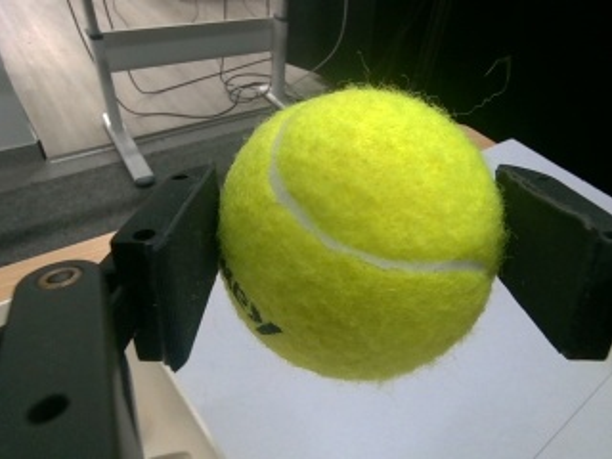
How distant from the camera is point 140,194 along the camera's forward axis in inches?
58.88

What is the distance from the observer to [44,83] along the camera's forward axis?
79.89 inches

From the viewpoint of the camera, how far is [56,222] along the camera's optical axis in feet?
4.431

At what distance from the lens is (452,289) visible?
67mm

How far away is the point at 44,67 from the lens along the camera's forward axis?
7.064ft

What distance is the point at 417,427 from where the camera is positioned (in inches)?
11.96

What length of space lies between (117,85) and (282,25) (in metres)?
0.873

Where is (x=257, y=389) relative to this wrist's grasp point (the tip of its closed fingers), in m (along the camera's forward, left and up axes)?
(0.209, 0.047, -0.126)

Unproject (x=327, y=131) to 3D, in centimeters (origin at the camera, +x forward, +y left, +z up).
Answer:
(6.8, -0.4, 1.6)

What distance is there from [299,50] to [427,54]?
781mm

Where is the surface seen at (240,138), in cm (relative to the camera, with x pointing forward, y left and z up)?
(184.1, 28.7, 39.9)

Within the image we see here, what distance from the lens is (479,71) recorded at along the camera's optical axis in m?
1.393

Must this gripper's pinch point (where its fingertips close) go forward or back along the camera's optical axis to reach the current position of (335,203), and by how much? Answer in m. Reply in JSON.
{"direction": "back", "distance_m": 0.044}

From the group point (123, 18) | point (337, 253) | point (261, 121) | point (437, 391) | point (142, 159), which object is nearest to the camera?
point (337, 253)

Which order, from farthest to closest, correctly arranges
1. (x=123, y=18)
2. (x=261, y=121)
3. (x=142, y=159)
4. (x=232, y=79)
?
(x=123, y=18)
(x=232, y=79)
(x=261, y=121)
(x=142, y=159)

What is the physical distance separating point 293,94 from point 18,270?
1927mm

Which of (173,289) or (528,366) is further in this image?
(528,366)

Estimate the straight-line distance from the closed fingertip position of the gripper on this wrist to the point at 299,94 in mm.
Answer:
2186

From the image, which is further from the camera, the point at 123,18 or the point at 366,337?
the point at 123,18

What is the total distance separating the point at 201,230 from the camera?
0.291ft

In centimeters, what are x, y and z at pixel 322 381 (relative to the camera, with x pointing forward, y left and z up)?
(32.5, -1.3, -11.9)

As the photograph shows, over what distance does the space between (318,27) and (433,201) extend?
2069mm

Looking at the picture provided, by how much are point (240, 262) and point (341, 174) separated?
0.024m

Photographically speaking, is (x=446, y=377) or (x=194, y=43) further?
(x=194, y=43)

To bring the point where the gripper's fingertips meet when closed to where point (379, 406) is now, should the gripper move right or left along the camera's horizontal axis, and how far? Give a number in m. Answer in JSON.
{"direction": "right", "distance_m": 0.046}

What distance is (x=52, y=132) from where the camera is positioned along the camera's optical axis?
1727 millimetres

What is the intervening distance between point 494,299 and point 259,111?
1.813 metres
